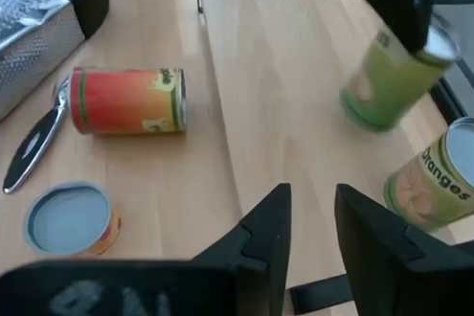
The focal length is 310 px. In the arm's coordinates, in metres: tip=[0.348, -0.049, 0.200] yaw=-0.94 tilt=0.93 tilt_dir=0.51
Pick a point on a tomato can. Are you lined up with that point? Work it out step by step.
Tomato can: at (73, 221)
Where the gripper would land if lowered vertically: (264, 284)
Gap right in the image ≈ -0.164 m
Gap up in the image ≈ 0.047 m
Image right, in the arm's axes = (cos(yaw), sin(yaw)) = (cos(-0.94), sin(-0.94)) = (0.590, -0.808)
Image up, in the arm's axes = (-sin(yaw), cos(yaw)) = (0.808, 0.590)
Move = gap right × image right + gap up × image up = -0.164 × (0.590, -0.808) + 0.047 × (0.808, 0.590) = (-0.059, 0.160) m
Target = tip + move = (0.348, -0.049) + (-0.059, 0.160) = (0.289, 0.111) m
Distance to move = √((-0.059)² + 0.160²) = 0.171 m
Lined up (within 0.02 m)? 0.171 ≥ 0.02, so no
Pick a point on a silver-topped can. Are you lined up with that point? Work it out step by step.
Silver-topped can: at (396, 75)
Where the gripper would land if lowered vertically: (264, 284)
Gap right in the image ≈ 0.094 m
Gap up in the image ≈ 0.149 m
Image right, in the arm's axes = (cos(yaw), sin(yaw)) = (cos(-0.94), sin(-0.94)) = (0.590, -0.808)
Image up, in the arm's axes = (-sin(yaw), cos(yaw)) = (0.808, 0.590)
Move = gap right × image right + gap up × image up = 0.094 × (0.590, -0.808) + 0.149 × (0.808, 0.590) = (0.176, 0.012) m
Target = tip + move = (0.348, -0.049) + (0.176, 0.012) = (0.524, -0.037) m
Distance to move = √(0.176² + 0.012²) = 0.176 m
Lined up (within 0.02 m)? 0.176 ≥ 0.02, so no
